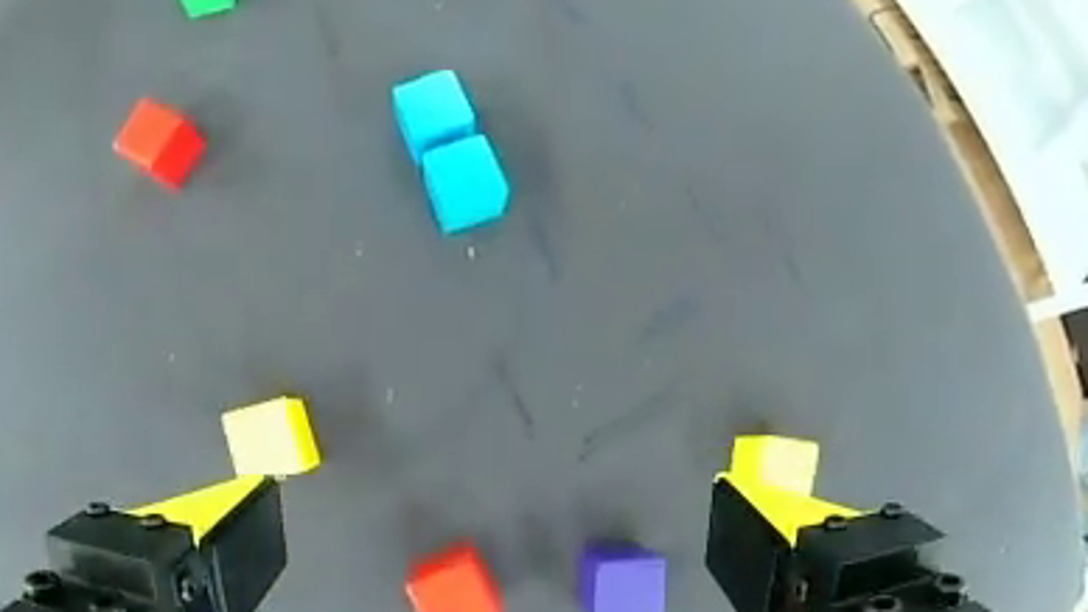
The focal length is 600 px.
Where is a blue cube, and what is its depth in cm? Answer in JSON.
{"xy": [464, 181], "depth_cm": 25.1}
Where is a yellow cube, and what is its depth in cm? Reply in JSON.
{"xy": [270, 442], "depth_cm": 21.5}
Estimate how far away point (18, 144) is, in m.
0.26
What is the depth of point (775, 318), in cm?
28.2
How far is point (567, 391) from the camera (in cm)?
26.3
